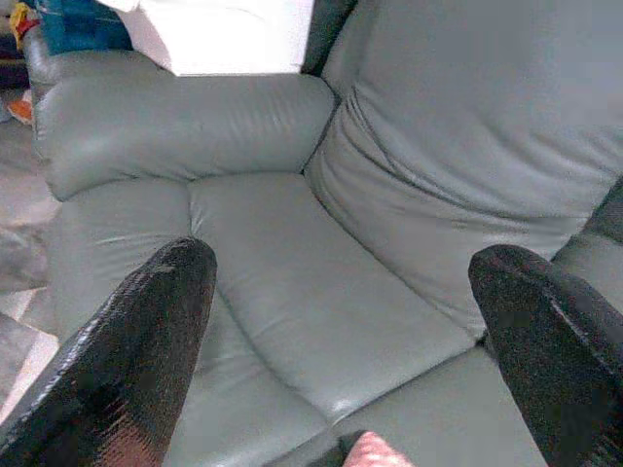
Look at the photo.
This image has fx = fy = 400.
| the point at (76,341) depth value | 61 millimeters. |
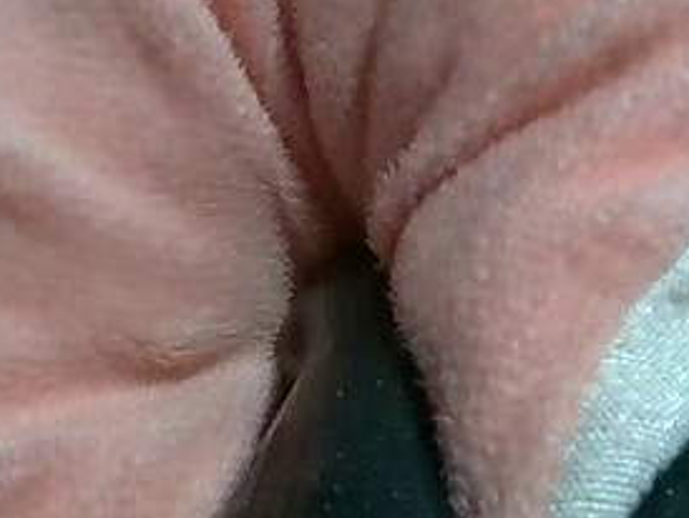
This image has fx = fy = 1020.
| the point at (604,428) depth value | 62 millimeters. |
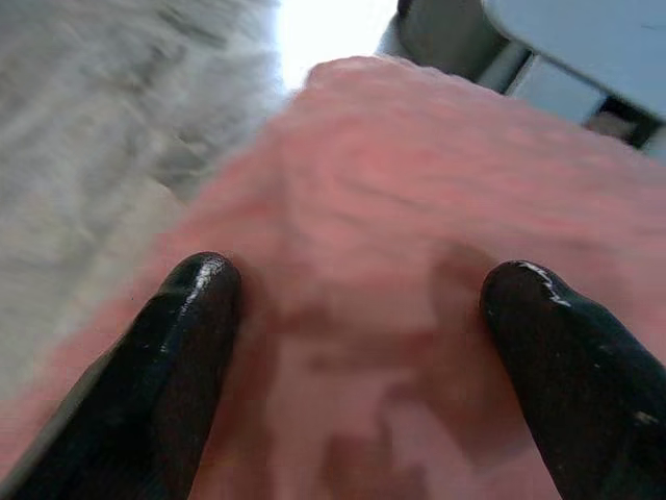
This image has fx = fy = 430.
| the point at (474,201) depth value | 138 millimeters. |
